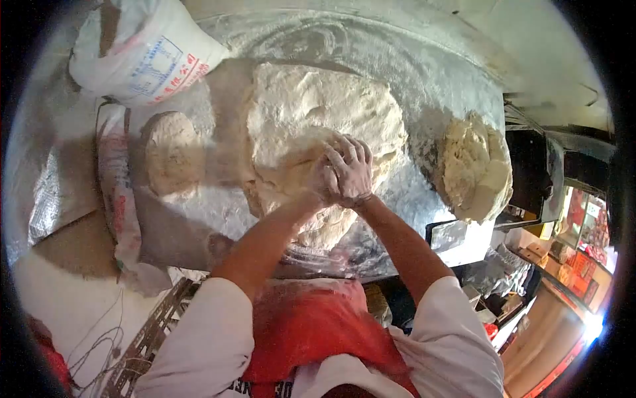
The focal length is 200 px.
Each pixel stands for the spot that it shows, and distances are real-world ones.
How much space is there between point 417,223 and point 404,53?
1.695ft

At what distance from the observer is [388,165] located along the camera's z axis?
1.630 ft

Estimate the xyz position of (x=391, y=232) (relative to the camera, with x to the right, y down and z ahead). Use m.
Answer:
(0.146, 0.057, 0.360)

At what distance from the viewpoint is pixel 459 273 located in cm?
139.2

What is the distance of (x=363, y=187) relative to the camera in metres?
0.412

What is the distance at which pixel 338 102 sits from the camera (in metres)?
0.390

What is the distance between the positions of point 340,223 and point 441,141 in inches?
15.61

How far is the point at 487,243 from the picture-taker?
2.011 feet

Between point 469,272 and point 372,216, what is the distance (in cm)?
172.6

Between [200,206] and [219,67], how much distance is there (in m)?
0.386

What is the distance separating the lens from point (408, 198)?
0.538 meters

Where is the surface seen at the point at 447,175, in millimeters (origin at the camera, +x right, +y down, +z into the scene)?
(391, -78, 494)

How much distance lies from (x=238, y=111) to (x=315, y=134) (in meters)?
0.212

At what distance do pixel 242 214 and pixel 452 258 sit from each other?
2.369 ft

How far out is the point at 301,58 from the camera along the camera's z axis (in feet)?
1.393

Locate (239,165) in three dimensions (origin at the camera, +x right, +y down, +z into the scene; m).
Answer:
(-0.184, -0.091, 0.480)

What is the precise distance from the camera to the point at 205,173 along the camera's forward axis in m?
0.479

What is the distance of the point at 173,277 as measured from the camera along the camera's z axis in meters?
0.838

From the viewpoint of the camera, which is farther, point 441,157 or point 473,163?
point 441,157
